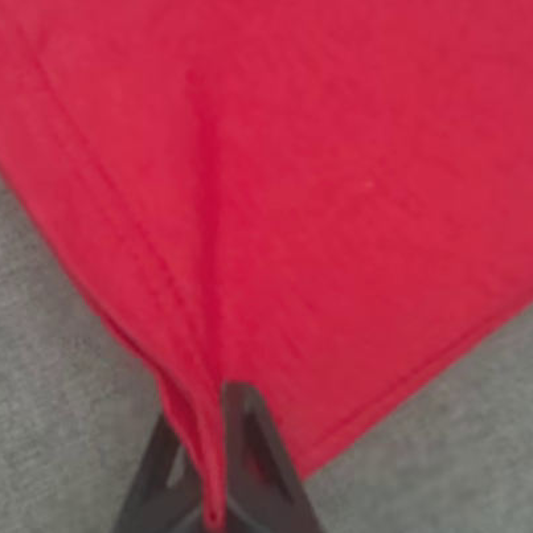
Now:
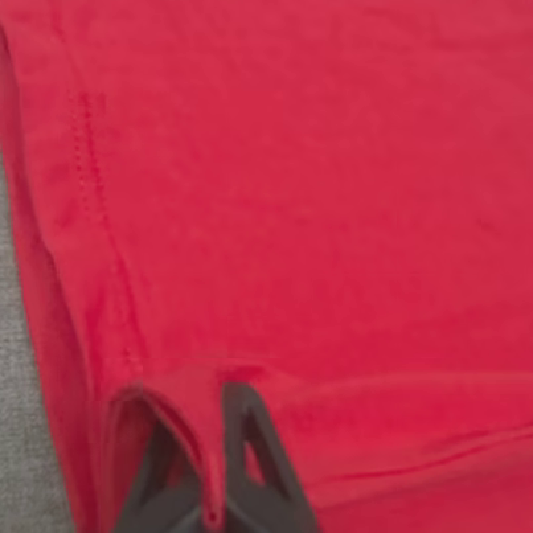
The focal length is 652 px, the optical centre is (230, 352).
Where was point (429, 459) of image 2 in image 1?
[323, 109]
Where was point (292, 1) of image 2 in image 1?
out of view
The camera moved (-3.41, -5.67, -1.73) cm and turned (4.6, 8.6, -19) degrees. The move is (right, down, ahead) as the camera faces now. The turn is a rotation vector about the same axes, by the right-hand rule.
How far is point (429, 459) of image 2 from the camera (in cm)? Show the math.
Match in image 1: (323, 109)
Lens distortion: small
With the camera's turn undone = (323, 109) rotated by (-4.6, -8.6, 19) degrees = (288, 196)
Parallax in y = 196 - 459 = -263 px
Pixels from centre = 196 - 352 = -156 px
Depth = (focal length * move down - pixels from centre * move ahead) / parallax = (652 * (-5.67) - (-156) * (-1.73)) / (-263) = (-3696.84 - 269.88) / (-263) = -3966.72 / (-263) = 15.1 cm
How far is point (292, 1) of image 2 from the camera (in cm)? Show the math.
Match in image 1: out of view, so can't triangulate
Depth by eye ≈ 18.7 cm
